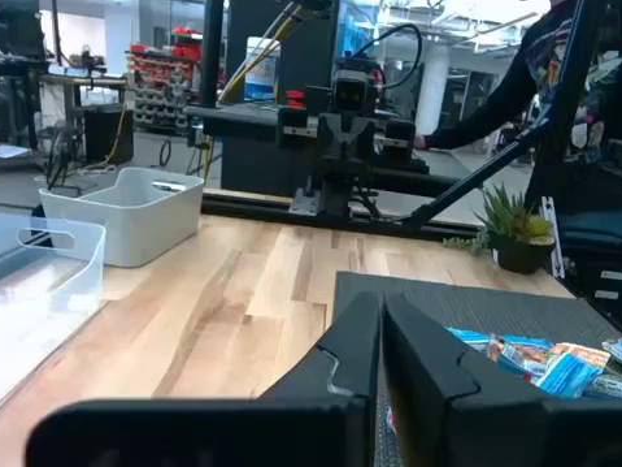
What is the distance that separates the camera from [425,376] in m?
0.07

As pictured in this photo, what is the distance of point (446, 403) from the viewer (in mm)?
58

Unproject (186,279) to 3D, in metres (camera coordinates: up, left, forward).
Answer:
(-0.053, 0.145, 0.502)

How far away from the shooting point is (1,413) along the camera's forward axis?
0.31 meters

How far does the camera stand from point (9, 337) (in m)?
0.32

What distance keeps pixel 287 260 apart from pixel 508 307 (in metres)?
0.29

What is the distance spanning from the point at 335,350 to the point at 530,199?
0.76 meters

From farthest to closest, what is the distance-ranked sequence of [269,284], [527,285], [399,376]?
[527,285] → [269,284] → [399,376]

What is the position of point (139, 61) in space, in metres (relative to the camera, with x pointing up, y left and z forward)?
(1.512, 1.505, 3.815)

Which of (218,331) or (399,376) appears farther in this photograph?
(218,331)

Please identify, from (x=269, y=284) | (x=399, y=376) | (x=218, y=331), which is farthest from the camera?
(x=269, y=284)

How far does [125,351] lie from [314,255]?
10.80 inches

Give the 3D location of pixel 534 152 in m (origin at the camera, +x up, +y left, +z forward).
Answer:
(0.140, -0.388, 0.703)

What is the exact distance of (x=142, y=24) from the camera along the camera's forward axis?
153.05 inches

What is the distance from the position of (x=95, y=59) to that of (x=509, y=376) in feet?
15.14

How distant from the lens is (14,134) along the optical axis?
11.730ft

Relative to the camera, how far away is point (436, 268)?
1.941 feet

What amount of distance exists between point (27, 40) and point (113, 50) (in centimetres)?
70.0

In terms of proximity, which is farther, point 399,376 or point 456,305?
point 456,305

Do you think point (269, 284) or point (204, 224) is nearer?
point (269, 284)

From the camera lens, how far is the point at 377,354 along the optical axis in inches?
2.85

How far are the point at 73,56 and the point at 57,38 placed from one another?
0.705 feet

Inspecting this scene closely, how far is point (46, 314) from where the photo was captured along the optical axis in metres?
0.34
